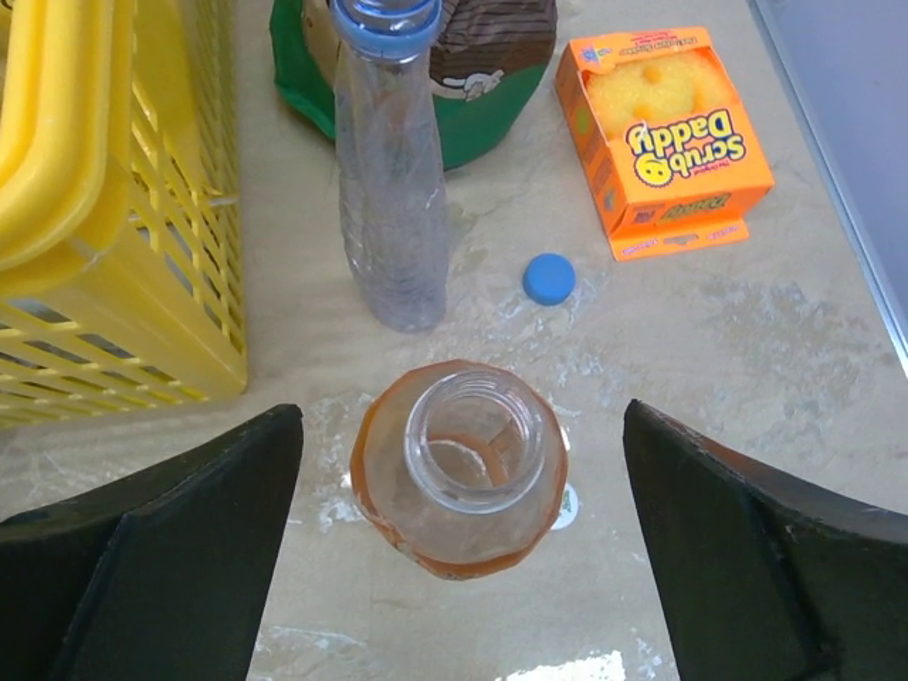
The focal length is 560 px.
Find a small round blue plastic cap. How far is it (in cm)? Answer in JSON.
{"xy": [549, 280], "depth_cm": 35.5}
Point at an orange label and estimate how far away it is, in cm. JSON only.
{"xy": [467, 569], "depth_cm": 14.6}
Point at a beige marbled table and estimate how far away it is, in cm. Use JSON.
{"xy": [738, 369], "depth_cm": 35.9}
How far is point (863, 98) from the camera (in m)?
0.43
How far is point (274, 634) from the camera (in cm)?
29.0
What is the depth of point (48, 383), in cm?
22.1
